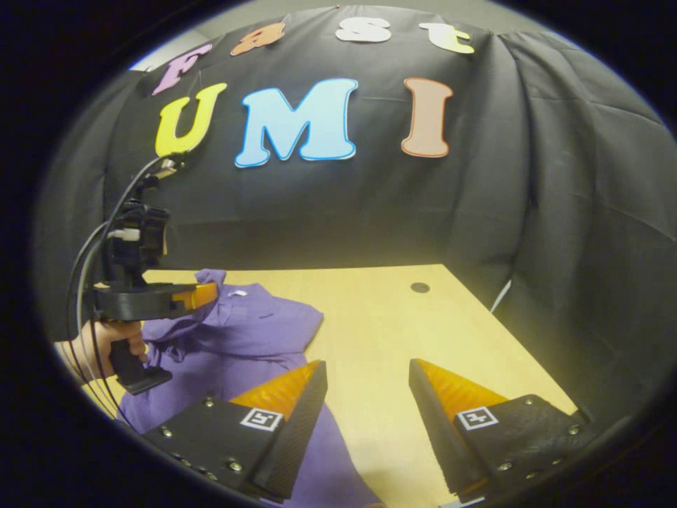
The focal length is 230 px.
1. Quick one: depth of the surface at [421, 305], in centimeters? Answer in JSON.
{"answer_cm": 48.6}
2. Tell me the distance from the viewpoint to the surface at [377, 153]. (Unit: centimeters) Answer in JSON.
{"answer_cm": 54.6}
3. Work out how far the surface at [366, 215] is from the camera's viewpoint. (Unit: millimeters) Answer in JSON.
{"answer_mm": 626}
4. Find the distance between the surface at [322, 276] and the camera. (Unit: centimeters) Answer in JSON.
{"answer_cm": 62.9}
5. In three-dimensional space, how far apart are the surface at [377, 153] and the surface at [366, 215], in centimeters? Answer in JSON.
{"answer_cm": 20.1}
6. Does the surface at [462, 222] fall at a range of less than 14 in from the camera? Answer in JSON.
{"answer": false}
